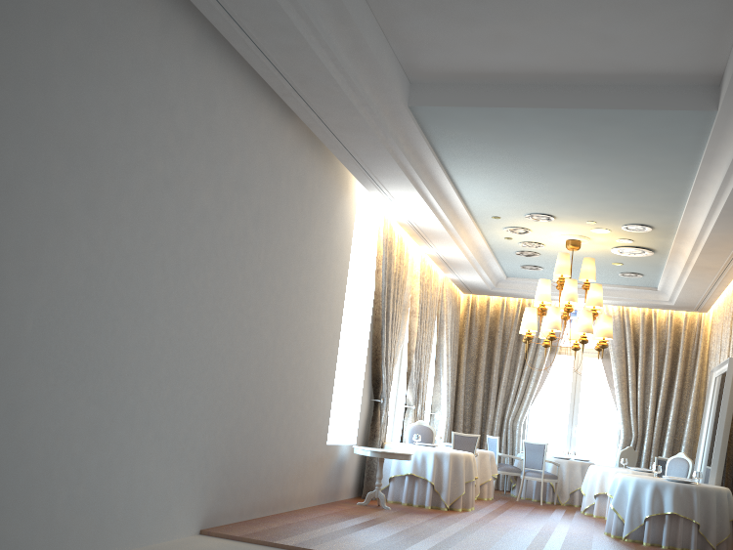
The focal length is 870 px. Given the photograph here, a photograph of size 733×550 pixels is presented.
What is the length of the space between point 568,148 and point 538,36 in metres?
2.21

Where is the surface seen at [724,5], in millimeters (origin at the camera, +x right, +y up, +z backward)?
(2688, 2022, -6620)

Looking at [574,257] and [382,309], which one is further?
[574,257]

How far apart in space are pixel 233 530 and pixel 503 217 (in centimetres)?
673

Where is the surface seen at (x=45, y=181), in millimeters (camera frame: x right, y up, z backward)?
(-1968, 574, -5313)

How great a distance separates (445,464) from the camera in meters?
12.4

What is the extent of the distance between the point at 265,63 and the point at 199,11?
2.29 ft

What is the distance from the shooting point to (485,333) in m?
18.6

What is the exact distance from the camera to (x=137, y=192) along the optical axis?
6.33 m

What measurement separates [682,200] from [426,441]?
573cm

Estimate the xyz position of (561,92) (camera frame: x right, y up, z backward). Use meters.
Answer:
(1.87, 1.75, -8.41)

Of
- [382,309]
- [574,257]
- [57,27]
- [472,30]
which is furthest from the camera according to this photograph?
[574,257]

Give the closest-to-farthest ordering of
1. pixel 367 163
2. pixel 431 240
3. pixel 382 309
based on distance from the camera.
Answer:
pixel 367 163 < pixel 382 309 < pixel 431 240

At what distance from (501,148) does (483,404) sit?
9.74m

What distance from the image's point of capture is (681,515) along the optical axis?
10.9 meters

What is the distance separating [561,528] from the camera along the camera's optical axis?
1181 centimetres

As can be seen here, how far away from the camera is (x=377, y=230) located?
12.9m

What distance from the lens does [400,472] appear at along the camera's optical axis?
12440mm

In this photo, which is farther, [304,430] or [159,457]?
[304,430]

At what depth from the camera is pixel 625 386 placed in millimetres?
17550

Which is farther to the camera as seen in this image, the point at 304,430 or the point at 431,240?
the point at 431,240

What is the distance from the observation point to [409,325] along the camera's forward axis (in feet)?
49.1

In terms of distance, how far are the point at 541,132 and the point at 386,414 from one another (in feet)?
17.9
